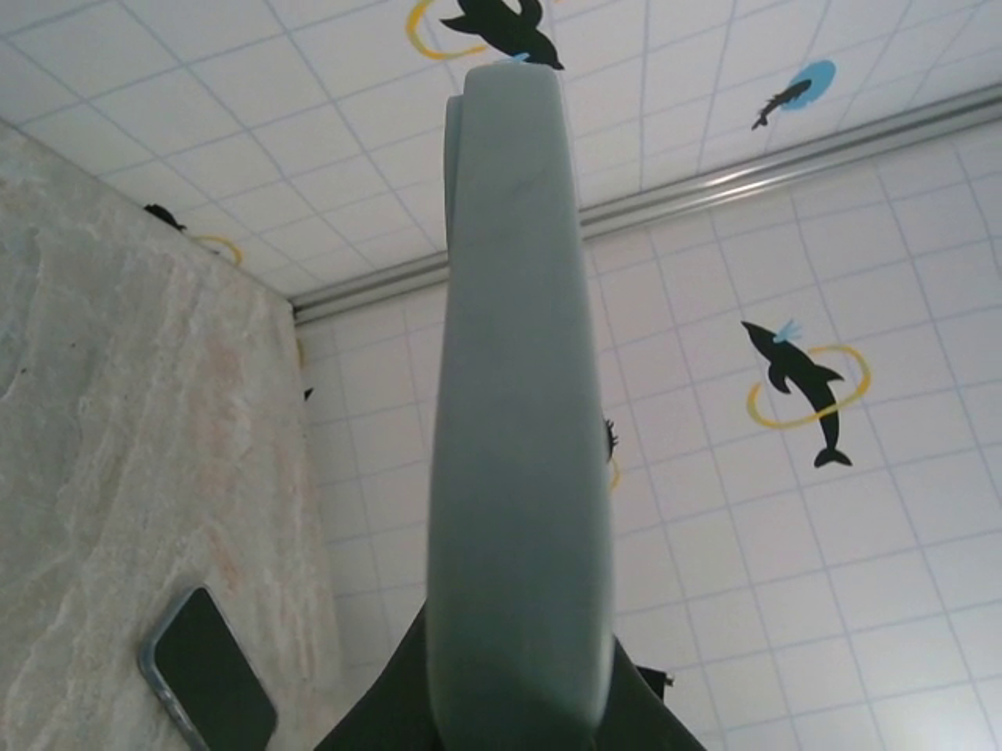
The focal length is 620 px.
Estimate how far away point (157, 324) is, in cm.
49.8
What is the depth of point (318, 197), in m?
0.603
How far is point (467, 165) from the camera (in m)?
0.067
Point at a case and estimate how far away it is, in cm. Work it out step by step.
Location: (522, 407)
Edge pixels: (437, 407), (600, 407)
Apparent span = 600 − 437 = 163 px
True span ≈ 1.4 cm
Distance = focal length × true span ÷ apparent span = 620 × 1.4 ÷ 163 = 5.3 cm
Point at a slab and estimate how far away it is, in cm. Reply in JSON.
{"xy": [212, 689], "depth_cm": 43.6}
